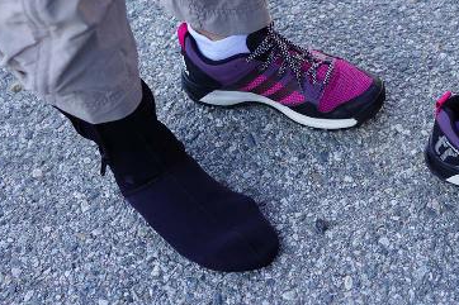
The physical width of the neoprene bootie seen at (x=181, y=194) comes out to 0.3 ft.
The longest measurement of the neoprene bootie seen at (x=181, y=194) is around 0.9 ft.
